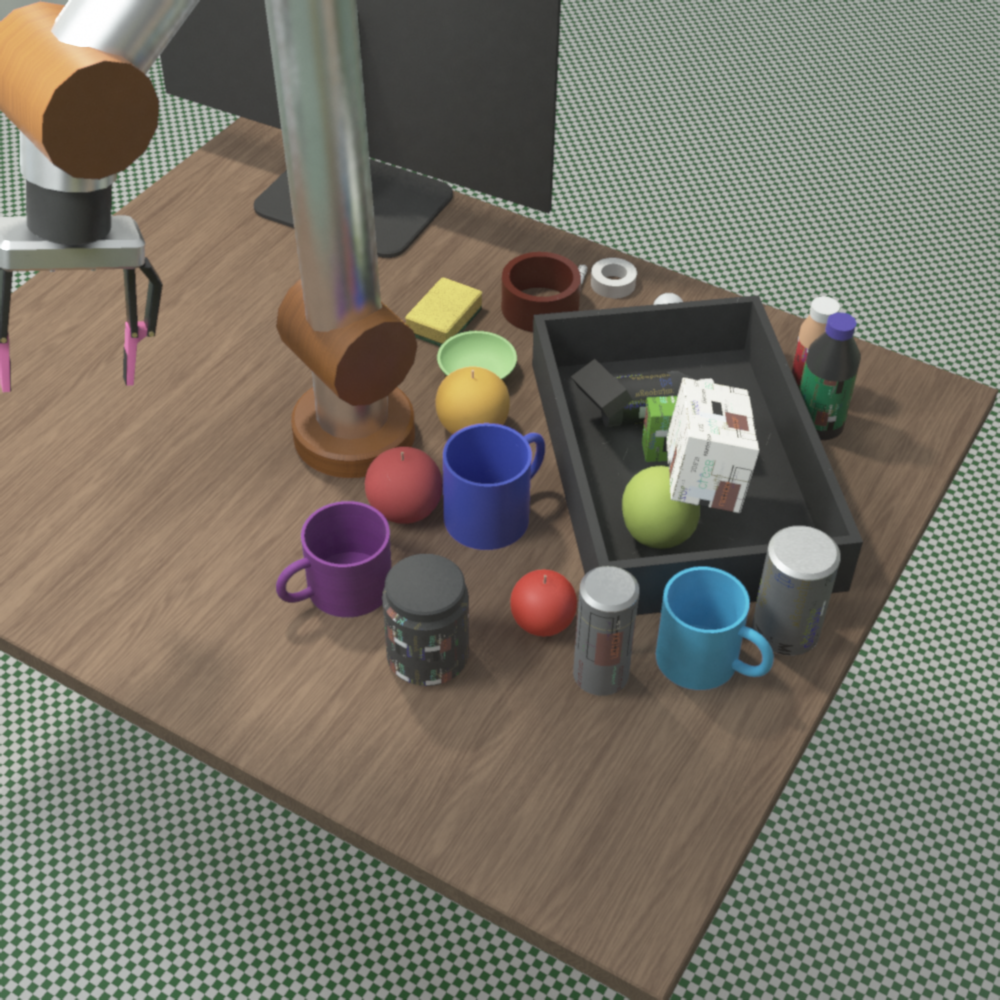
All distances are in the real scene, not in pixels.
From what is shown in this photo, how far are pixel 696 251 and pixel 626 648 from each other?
1.964 meters

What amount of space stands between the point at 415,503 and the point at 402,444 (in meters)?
0.111

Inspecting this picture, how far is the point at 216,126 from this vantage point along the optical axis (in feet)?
11.560

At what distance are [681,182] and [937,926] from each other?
180.9 cm

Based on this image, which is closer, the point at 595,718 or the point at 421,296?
the point at 595,718

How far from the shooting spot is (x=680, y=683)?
145.3 centimetres

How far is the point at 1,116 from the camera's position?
3.540 metres

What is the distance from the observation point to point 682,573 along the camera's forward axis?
1437 mm

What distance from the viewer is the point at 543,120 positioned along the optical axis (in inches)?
68.63

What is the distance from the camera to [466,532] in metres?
1.558

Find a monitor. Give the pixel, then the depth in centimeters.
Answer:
(420, 96), 180.4 centimeters

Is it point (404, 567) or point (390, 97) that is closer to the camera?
point (404, 567)

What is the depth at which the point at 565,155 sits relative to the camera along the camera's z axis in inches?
136.28

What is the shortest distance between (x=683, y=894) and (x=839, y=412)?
0.598m

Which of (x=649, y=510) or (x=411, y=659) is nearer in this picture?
(x=411, y=659)

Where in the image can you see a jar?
[426,619]

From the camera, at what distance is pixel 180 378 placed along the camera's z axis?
1.743 metres

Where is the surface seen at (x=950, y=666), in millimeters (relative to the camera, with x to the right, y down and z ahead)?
(732, 271, 2484)

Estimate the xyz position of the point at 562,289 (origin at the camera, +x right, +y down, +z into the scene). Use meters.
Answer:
(0.076, -0.255, 1.850)
